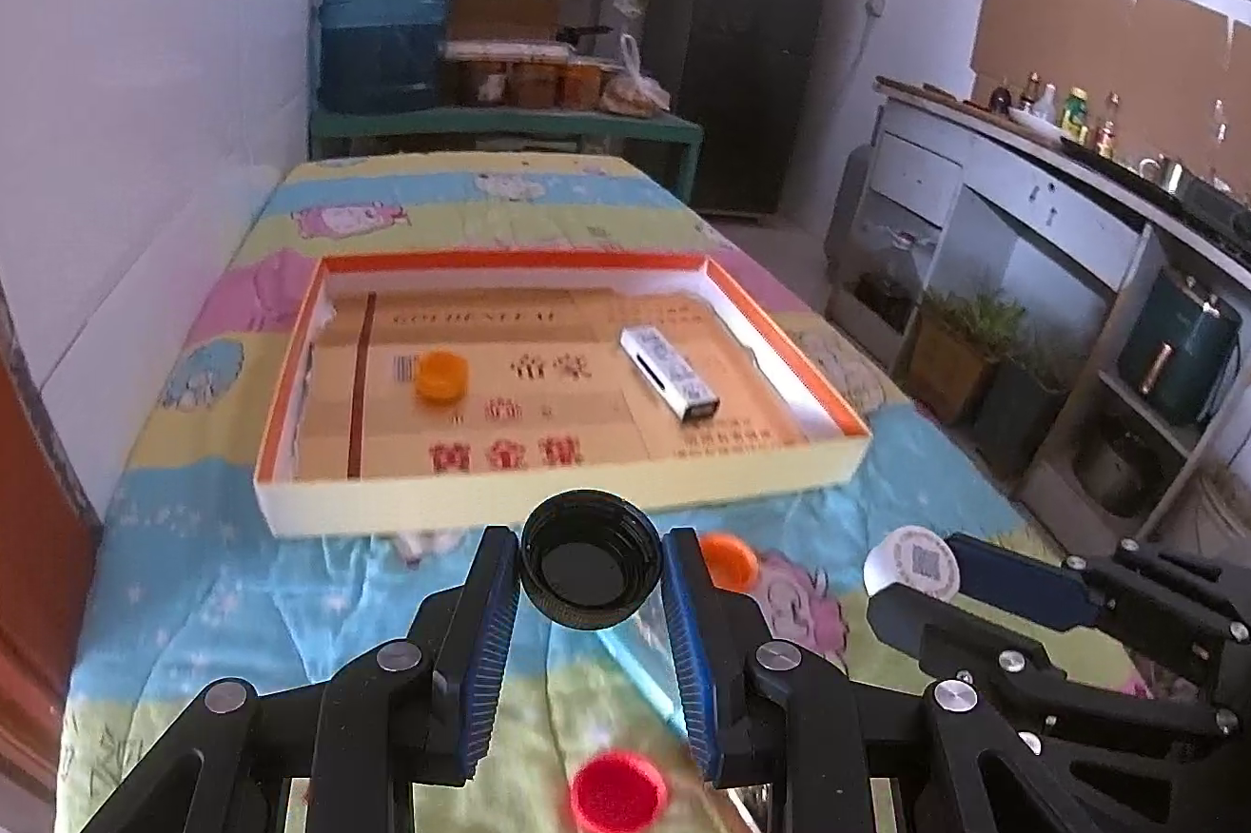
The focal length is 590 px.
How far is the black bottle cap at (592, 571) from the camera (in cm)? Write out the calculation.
True size ≈ 3.1 cm
Edge pixels: (592, 490), (592, 630)
Apparent size = 630 - 490 = 140 px
Depth = focal length × true size / apparent size = 590 × 3.1 / 140 = 13.1 cm
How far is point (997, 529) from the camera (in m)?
0.29
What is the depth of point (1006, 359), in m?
1.13
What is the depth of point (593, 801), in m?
0.15
